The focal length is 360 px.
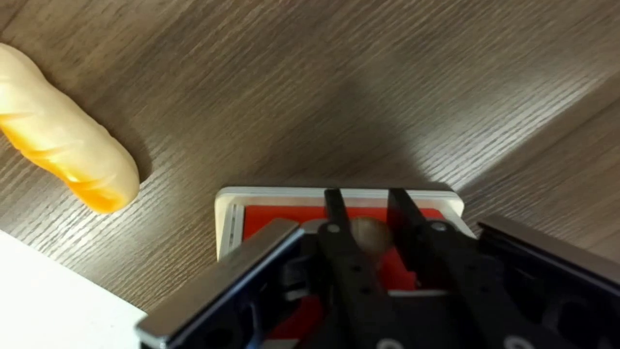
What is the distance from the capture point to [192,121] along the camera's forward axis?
0.190 meters

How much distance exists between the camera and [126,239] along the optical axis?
0.741ft

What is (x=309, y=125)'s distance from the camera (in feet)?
0.643

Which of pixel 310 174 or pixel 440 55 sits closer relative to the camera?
pixel 440 55

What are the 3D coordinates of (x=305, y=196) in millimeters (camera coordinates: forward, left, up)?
(199, 3, -12)

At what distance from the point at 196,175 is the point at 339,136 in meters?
0.085

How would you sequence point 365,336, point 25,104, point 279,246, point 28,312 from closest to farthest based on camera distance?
point 365,336, point 279,246, point 25,104, point 28,312

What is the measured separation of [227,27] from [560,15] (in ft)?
0.532

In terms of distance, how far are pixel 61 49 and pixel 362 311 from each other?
18.0 centimetres

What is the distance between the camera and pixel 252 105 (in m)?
0.188

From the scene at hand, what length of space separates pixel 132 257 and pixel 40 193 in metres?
0.065

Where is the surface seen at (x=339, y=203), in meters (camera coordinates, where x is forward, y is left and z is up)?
(0.151, -0.012, -0.012)

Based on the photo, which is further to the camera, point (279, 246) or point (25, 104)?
point (25, 104)

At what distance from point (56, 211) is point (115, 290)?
0.070 m

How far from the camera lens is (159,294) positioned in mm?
251

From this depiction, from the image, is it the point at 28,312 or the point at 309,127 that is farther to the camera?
the point at 28,312

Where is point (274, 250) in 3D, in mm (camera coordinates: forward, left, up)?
(112, 11, -23)

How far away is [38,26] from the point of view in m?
0.162

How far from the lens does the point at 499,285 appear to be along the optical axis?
9.0cm

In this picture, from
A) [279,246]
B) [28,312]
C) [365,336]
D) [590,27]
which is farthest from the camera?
[28,312]

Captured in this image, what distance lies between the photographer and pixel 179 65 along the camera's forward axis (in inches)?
6.91

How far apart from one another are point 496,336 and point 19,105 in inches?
7.66

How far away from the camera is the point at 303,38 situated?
0.567 feet
